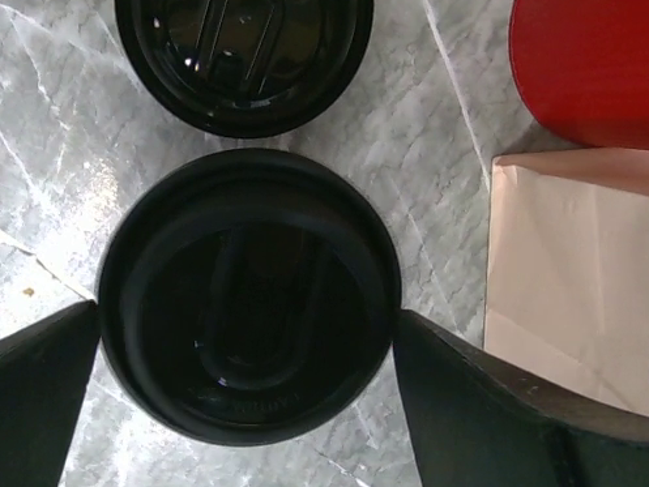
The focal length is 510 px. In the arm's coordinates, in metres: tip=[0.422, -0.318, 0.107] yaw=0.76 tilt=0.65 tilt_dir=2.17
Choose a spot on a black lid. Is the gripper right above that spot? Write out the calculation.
Black lid: at (244, 30)
Where the gripper would land: (244, 315)
Offset right in the image ≈ 0.005 m
Offset up in the image ≈ 0.089 m
Image right, in the arm's axes = (cos(yaw), sin(yaw)) = (cos(0.76), sin(0.76)) = (0.725, 0.689)
Image up, in the arm's axes = (-sin(yaw), cos(yaw)) = (-0.689, 0.725)
Move = offset right × image right + offset up × image up = 0.005 × (0.725, 0.689) + 0.089 × (-0.689, 0.725) = (-0.058, 0.068) m
Target = tip + move = (0.422, -0.318) + (-0.058, 0.068) = (0.364, -0.250) m
Length of the move = √((-0.058)² + 0.068²) = 0.089 m
Lined up (within 0.02 m)? 0.089 ≥ 0.02, so no
